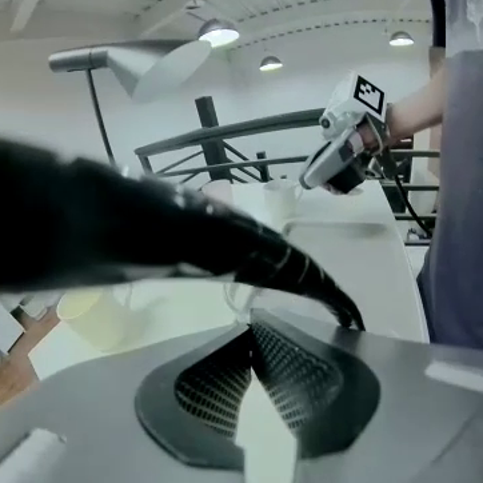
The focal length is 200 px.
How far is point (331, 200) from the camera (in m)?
0.524
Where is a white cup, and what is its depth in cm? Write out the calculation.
Position in the image: (283, 195)
Endpoints: (266, 204), (300, 198)
Apparent size = √((300 − 266)² + (204 − 198)²) = 35 px
Real size ≈ 8.3 cm
Distance from the camera = focal length × real size / apparent size = 200 × 8.3 / 35 = 47.4 cm
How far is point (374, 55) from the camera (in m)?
2.974
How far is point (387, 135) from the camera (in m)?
0.239
